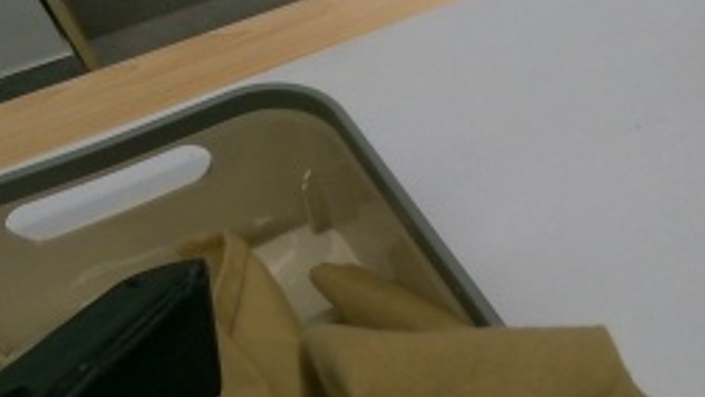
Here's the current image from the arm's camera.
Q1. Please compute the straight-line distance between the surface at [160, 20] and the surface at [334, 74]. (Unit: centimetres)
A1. 129.8 centimetres.

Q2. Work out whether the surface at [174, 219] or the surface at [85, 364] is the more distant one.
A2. The surface at [174, 219].

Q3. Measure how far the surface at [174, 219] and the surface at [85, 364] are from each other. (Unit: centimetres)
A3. 23.8 centimetres.

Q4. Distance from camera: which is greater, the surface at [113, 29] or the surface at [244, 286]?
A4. The surface at [113, 29].

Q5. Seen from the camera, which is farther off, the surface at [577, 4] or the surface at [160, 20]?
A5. The surface at [160, 20].

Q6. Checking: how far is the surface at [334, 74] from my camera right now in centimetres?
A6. 41.6 centimetres.

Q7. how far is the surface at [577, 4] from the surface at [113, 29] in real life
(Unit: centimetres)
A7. 138.2 centimetres.

